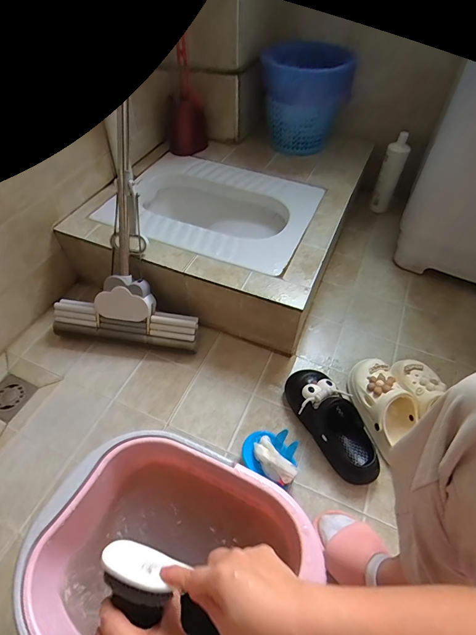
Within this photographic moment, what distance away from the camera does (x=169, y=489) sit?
23.26 inches

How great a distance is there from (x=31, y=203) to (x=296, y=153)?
2.904 ft

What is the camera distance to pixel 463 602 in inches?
11.23

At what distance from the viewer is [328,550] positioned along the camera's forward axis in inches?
24.29

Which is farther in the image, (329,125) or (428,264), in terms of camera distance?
(329,125)

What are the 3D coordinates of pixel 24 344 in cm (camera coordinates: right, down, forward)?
(-56.4, 7.2, 92.2)

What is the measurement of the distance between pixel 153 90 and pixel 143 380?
3.187ft

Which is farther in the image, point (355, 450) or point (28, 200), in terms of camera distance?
point (28, 200)

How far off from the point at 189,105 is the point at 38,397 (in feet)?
3.38

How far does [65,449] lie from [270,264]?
2.125ft

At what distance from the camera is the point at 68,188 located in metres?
0.97

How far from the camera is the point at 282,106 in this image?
1.21 m

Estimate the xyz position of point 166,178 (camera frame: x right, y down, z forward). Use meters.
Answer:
(-0.240, -0.465, 1.168)

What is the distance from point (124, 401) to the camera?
839mm

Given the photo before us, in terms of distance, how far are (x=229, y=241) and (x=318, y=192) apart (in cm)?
37.4

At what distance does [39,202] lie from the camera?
0.89 m

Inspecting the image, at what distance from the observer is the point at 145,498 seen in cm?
58.1

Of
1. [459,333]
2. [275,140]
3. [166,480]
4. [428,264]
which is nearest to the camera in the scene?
[166,480]

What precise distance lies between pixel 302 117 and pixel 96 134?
0.69 metres

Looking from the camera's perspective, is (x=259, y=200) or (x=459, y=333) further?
(x=259, y=200)

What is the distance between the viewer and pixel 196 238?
0.96 meters

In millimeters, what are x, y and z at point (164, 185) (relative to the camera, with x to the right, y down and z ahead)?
(-247, -444, 1178)

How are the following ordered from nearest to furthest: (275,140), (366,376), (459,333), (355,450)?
(355,450) → (366,376) → (459,333) → (275,140)
